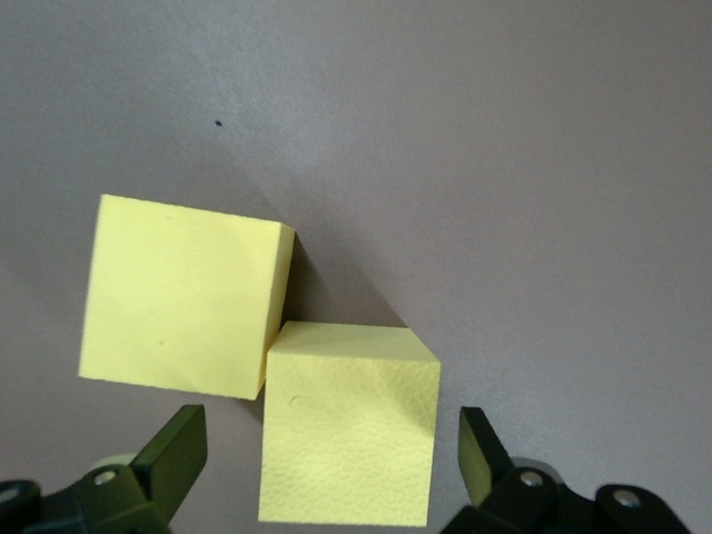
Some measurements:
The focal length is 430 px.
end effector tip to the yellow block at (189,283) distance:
8 cm
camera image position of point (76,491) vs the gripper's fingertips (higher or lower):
lower
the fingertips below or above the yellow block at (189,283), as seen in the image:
below
